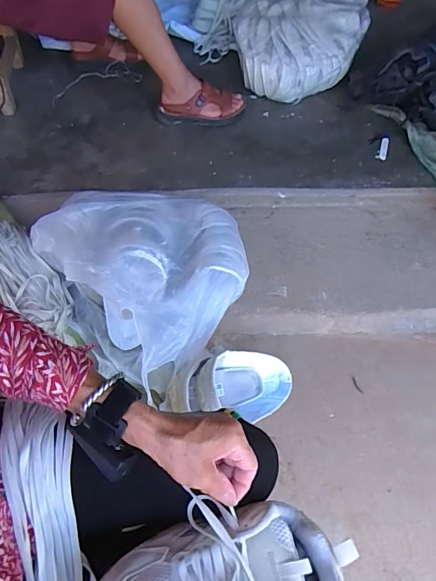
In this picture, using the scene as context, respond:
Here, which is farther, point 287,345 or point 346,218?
point 346,218

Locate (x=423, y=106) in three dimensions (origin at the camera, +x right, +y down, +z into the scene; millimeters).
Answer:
(590, -538, 1297)

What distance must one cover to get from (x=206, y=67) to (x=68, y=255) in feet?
4.69

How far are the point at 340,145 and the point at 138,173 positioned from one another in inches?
26.78

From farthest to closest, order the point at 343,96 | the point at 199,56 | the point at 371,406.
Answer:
the point at 199,56 > the point at 343,96 > the point at 371,406

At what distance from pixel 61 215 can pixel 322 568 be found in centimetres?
75.8

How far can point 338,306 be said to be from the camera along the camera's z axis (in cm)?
101.9

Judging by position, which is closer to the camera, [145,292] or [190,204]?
[145,292]

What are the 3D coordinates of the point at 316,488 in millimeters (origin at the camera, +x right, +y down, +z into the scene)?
(194, 408, 823)

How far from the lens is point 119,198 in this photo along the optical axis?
35.67 inches

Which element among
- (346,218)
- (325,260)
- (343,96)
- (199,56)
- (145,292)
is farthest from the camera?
(199,56)

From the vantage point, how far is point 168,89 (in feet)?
4.42

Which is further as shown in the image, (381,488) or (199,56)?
(199,56)

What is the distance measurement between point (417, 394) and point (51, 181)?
3.659ft

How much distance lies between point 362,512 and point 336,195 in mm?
840

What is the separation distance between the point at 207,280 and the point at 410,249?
629 millimetres

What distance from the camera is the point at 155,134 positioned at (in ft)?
4.42

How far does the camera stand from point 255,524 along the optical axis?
13.58 inches

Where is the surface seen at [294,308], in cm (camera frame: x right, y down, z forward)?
(17.7, 4.7, 99.8)

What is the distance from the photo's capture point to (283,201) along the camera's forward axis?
1.21m

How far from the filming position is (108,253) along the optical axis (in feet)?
2.49

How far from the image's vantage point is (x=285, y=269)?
105.6 centimetres

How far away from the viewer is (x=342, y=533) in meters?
0.78
